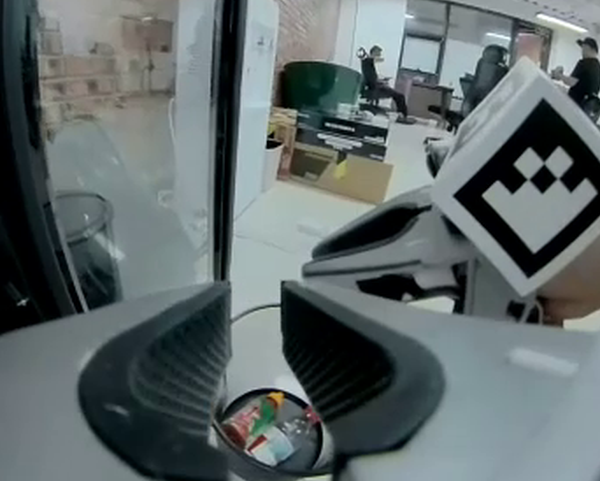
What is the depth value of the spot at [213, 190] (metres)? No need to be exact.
0.50
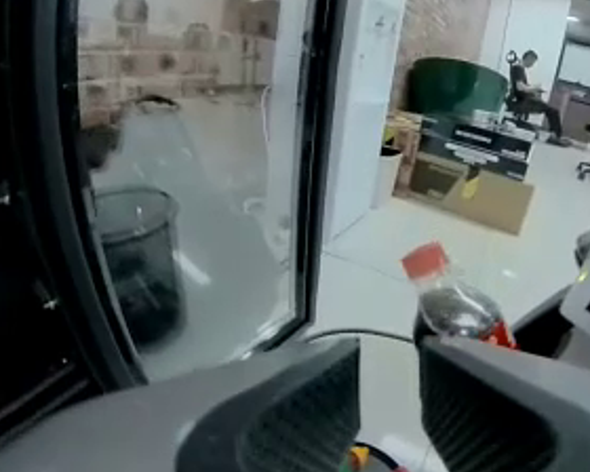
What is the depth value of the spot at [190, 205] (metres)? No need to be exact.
0.40
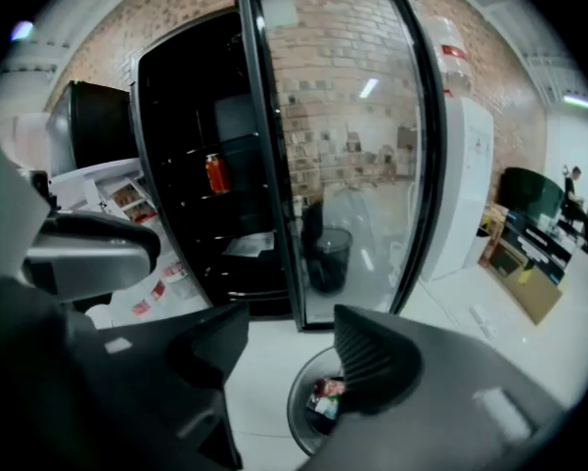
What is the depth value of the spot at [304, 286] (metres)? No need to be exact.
0.42
